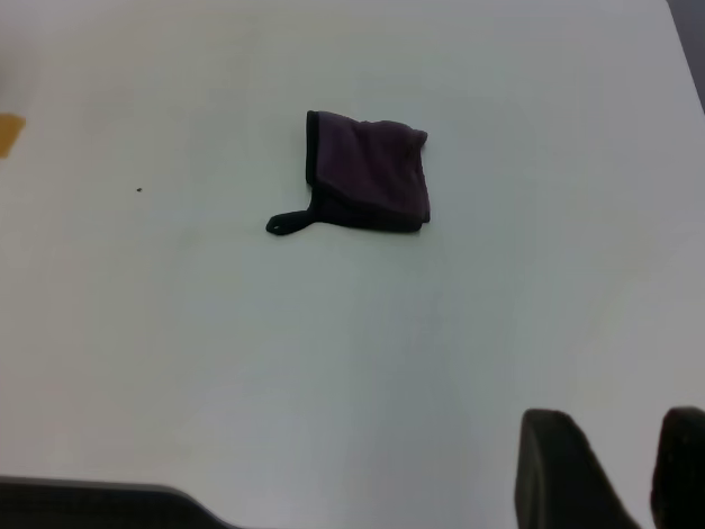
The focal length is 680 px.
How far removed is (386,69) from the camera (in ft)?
2.245

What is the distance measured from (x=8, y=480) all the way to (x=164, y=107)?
13.65 inches

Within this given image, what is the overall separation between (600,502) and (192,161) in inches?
21.78

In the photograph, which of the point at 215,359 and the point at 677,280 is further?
the point at 677,280

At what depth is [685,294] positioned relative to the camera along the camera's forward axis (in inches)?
22.27

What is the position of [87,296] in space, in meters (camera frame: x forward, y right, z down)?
(0.524, -0.203, 0.025)

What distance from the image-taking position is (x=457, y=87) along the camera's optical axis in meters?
0.677

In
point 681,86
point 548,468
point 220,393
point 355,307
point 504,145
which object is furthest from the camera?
point 681,86

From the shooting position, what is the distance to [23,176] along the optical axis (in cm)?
58.1

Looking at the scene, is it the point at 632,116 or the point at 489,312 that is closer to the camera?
the point at 489,312

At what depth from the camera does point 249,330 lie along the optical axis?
0.519 metres

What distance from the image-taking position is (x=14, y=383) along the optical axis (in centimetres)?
48.4

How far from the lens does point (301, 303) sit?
535 mm

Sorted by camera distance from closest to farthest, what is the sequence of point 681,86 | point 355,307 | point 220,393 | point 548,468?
point 548,468
point 220,393
point 355,307
point 681,86

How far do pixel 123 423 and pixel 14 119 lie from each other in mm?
313

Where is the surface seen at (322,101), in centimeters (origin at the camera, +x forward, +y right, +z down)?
(65.4, -2.9, -15.5)

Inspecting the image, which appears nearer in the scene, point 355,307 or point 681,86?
point 355,307

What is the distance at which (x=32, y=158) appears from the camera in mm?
593

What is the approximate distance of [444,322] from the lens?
1.756ft

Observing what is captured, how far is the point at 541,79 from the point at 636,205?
0.166m

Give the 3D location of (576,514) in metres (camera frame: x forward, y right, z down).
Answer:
(0.089, 0.029, 0.032)

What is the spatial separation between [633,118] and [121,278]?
495 millimetres

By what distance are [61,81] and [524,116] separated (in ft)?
1.437
